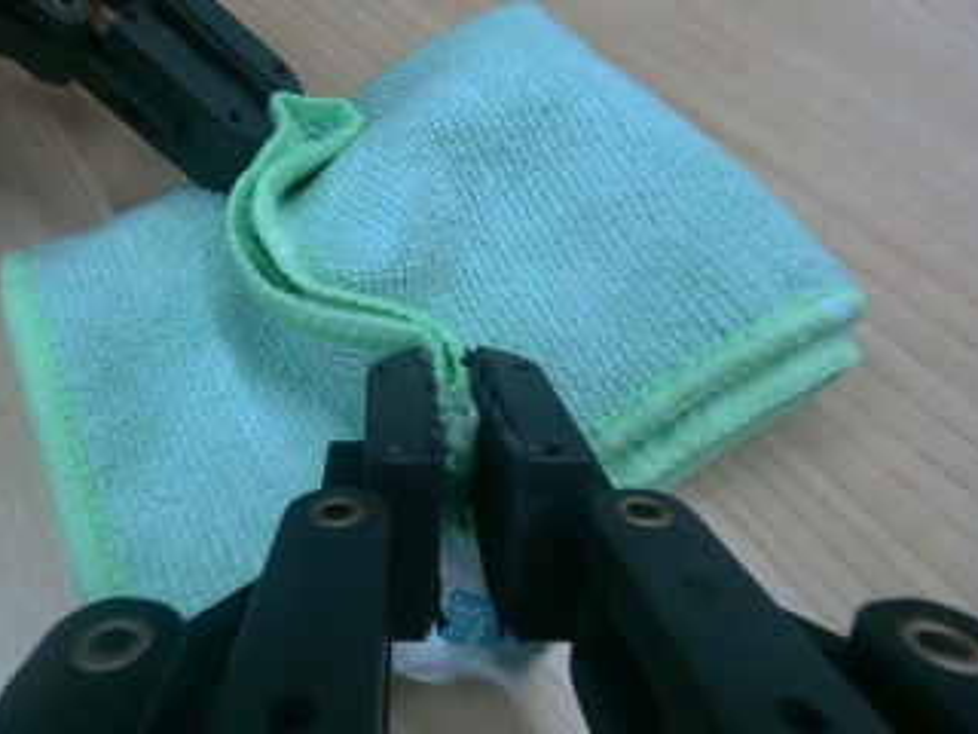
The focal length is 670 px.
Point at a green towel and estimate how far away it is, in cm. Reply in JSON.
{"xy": [499, 206], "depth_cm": 11.0}
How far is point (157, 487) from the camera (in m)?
0.107
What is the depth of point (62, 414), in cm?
12.1
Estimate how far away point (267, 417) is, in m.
0.111
